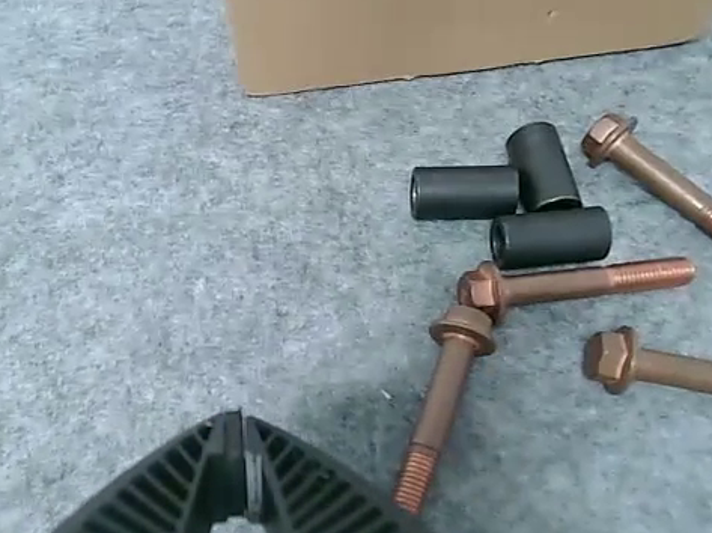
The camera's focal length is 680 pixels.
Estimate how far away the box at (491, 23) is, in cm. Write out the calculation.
True size: about 18.5 cm
Edges: (231, 23), (709, 23)
Size in the image = 709 - 231 = 478 px
Depth = focal length * true size / size in the image = 680 * 18.5 / 478 = 26.3 cm
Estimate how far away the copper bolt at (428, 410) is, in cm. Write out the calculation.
True size: about 5.6 cm
Edges: (397, 479), (475, 310)
Size in the image = sqrt((475 - 397)^2 + (479 - 310)^2) = 186 px
Depth = focal length * true size / size in the image = 680 * 5.6 / 186 = 20.5 cm
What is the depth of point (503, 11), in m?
0.250
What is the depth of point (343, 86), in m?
0.277
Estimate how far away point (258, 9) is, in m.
0.239
